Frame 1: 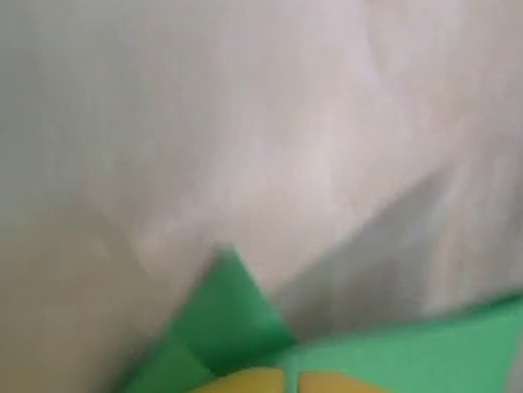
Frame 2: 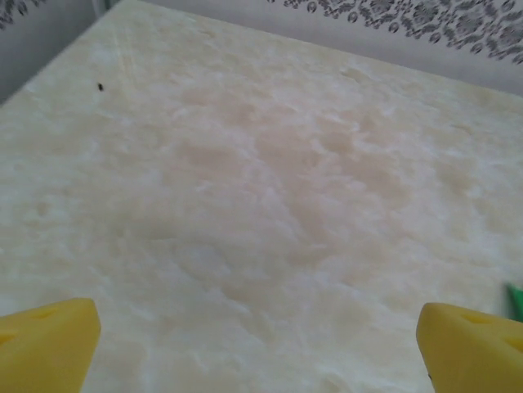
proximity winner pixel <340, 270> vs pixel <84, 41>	pixel <340, 270>
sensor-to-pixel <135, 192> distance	29.0cm
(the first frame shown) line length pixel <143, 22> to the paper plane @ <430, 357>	9.1cm
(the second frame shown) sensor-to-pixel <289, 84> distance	41.4cm
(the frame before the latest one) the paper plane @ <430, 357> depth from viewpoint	13.9cm
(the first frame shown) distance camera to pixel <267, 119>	9.0cm
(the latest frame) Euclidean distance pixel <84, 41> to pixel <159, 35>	9.6cm
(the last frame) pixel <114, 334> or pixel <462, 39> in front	pixel <114, 334>
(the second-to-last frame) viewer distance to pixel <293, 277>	10.4cm
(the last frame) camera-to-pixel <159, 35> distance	44.3cm
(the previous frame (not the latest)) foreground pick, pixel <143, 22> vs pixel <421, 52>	pixel <143, 22>
